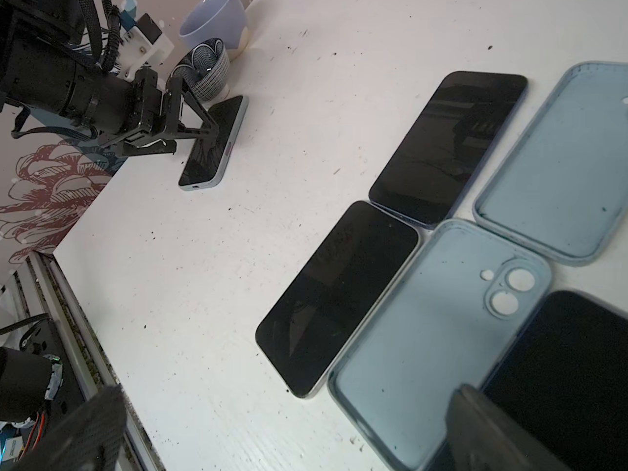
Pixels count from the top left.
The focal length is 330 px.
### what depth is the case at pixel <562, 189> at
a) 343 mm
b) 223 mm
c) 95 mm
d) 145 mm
b

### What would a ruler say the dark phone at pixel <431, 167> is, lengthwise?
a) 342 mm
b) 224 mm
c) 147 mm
c

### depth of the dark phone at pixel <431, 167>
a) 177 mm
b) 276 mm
b

